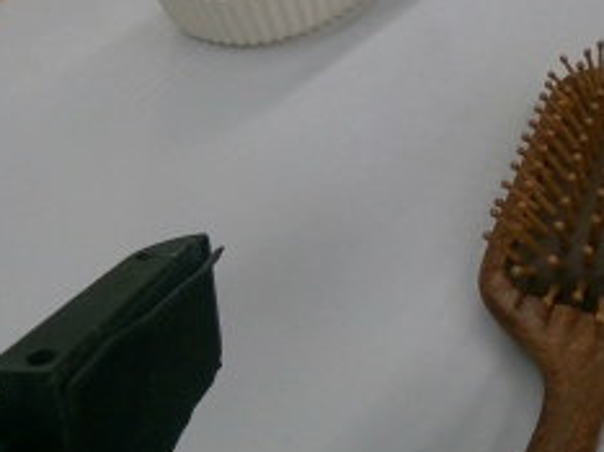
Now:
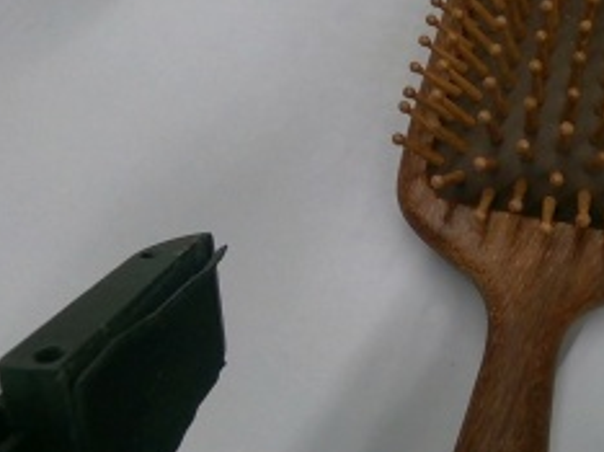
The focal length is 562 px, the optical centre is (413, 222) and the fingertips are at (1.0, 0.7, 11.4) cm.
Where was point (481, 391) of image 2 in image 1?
[534, 447]
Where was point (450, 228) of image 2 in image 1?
[520, 312]
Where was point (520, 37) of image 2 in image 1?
[590, 171]
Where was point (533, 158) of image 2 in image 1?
[593, 264]
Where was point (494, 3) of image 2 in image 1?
[571, 144]
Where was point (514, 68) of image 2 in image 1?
[584, 194]
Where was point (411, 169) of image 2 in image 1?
[493, 261]
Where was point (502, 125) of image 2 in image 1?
[570, 235]
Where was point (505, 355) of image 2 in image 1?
[557, 420]
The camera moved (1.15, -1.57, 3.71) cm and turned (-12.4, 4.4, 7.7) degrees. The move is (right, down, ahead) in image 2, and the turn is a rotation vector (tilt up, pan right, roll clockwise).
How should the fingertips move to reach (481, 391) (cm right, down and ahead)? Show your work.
Match in image 1: (534, 447)
Lens distortion: small
Corrected for the turn = (534, 447) rotated by (12.4, -4.4, -7.7) degrees = (503, 300)
Parallax in y = 300 - 391 = -91 px
Pixels from centre = 300 - 222 = 78 px
Depth = (focal length * move down - pixels from centre * move ahead) / parallax = (562 * (-1.57) - 78 * 3.71) / (-91) = (-882.34 - 289.38) / (-91) = -1171.72 / (-91) = 12.9 cm
Right of the camera = (x - centre x) * depth / focal length = (481 - 413) * 12.9 / 562 = 1.6 cm
Down from the camera = (y - centre y) * depth / focal length = (391 - 222) * 12.9 / 562 = 3.9 cm
Offset = (right, down, depth) - fingertips = (1.6, 3.9, 12.9) - (1.0, 0.7, 11.4) = (0.6, 3.2, 1.5) cm
Between the fingers? no
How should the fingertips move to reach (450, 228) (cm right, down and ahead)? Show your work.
Match in image 1: (520, 312)
Lens distortion: small
Corrected for the turn = (520, 312) rotated by (12.4, -4.4, -7.7) degrees = (478, 178)
Parallax in y = 178 - 228 = -50 px
Pixels from centre = 178 - 222 = -44 px
Depth = (focal length * move down - pixels from centre * move ahead) / parallax = (562 * (-1.57) - (-44) * 3.71) / (-50) = (-882.34 - (-163.24)) / (-50) = -719.1 / (-50) = 14.4 cm
Right of the camera = (x - centre x) * depth / focal length = (450 - 413) * 14.4 / 562 = 0.9 cm
Down from the camera = (y - centre y) * depth / focal length = (228 - 222) * 14.4 / 562 = 0.2 cm
Offset = (right, down, depth) - fingertips = (0.9, 0.2, 14.4) - (1.0, 0.7, 11.4) = (-0.1, -0.5, 3.0) cm
Between the fingers? no
